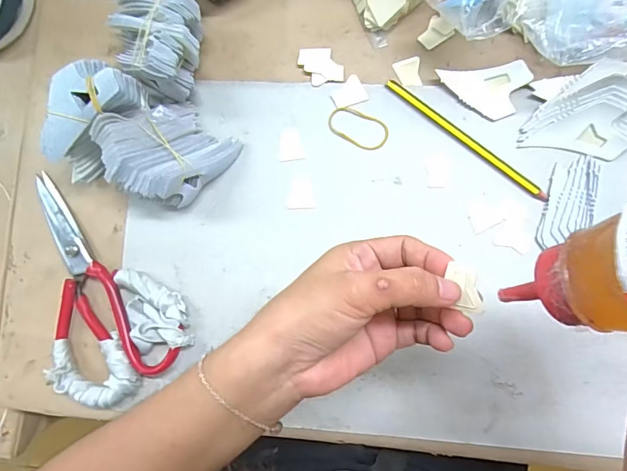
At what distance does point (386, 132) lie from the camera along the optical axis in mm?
387

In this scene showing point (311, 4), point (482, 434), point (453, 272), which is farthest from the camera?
point (311, 4)

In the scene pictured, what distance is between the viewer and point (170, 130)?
0.38 m

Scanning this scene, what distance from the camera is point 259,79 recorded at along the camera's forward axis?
1.323 feet

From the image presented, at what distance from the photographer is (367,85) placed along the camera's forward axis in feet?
1.28

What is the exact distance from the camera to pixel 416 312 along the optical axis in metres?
0.27

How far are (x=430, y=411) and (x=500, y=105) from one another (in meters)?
0.27

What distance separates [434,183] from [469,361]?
15.4cm

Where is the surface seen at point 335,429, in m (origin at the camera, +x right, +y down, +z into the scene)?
(0.019, 0.165, 0.372)

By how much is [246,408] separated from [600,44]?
13.53 inches

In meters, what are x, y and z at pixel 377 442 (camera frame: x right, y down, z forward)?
(0.053, 0.174, 0.368)

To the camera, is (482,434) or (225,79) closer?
(482,434)

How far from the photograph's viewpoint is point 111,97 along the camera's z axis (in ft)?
1.10

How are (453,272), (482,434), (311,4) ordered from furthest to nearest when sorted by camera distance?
(311,4), (482,434), (453,272)

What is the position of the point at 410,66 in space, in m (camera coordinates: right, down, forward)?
(0.086, -0.151, 0.390)

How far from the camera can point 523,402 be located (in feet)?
1.18

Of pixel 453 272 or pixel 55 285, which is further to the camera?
pixel 55 285

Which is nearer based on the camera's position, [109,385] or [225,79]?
[109,385]

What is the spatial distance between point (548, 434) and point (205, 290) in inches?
12.21

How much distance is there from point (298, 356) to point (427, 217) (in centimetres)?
20.4

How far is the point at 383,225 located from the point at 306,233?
0.222 ft

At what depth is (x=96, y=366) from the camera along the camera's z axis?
1.278 ft

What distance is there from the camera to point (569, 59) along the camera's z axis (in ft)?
1.04
